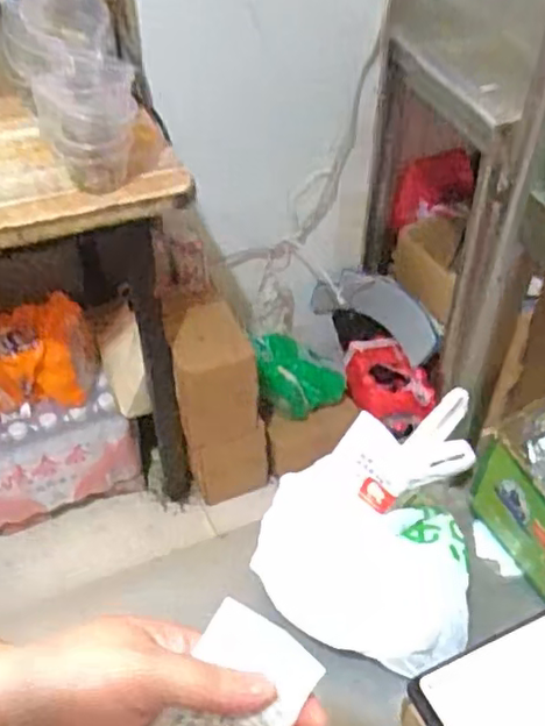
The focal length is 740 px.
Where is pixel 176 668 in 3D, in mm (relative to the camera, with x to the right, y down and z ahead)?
(-38, 120, 275)

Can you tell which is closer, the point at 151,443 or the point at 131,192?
the point at 131,192

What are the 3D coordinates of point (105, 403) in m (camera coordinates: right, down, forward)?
(-0.309, 0.085, 1.416)

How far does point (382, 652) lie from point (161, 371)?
3.128 feet

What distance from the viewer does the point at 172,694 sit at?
10.66 inches

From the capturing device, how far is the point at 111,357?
4.684 feet

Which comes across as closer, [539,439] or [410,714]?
[410,714]

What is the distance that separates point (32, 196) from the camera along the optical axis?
103.5 cm

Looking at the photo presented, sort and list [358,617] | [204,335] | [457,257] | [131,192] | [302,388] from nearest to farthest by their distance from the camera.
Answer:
[358,617], [131,192], [204,335], [302,388], [457,257]

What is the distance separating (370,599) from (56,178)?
768 millimetres

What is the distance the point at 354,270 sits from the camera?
1.564 metres

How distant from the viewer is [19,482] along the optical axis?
55.33 inches

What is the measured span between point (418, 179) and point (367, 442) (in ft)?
3.509

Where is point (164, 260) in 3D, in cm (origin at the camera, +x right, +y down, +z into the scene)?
(-18.0, -16.2, 134.3)

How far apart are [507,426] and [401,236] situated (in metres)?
1.080

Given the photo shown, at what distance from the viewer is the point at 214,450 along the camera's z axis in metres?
1.416

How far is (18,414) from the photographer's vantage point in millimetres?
1385

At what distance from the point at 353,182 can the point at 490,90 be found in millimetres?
420

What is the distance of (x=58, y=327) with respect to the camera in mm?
1325

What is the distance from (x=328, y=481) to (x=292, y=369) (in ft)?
2.938

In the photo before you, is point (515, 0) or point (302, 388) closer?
point (515, 0)

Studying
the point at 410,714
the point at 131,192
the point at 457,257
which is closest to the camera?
the point at 410,714

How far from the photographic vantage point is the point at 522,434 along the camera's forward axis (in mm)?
619
